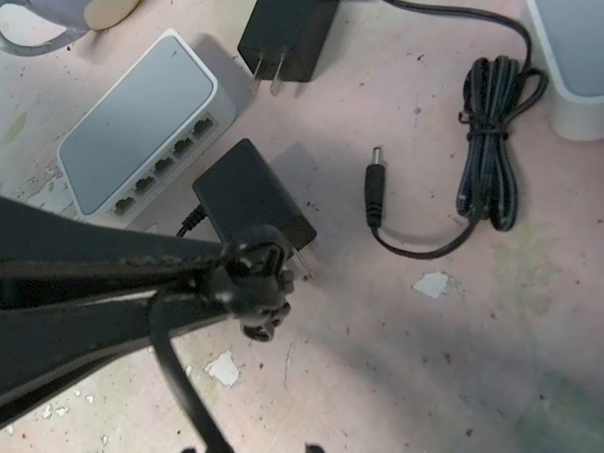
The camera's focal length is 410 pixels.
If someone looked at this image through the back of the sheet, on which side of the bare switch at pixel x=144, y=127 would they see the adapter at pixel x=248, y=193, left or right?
left
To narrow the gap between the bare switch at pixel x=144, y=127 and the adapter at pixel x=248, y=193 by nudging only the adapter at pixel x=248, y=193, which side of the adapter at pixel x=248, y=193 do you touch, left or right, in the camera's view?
right
